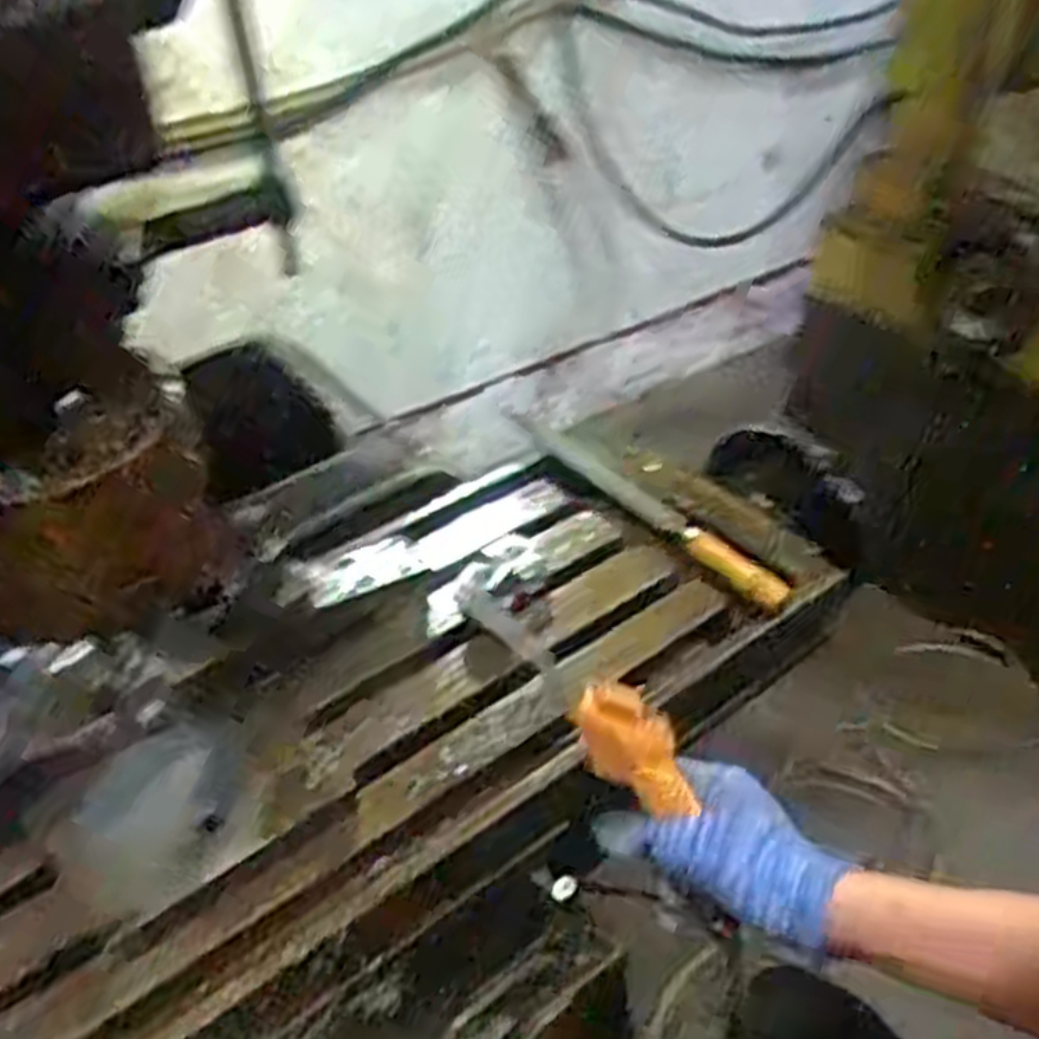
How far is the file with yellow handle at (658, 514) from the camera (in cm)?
75.6
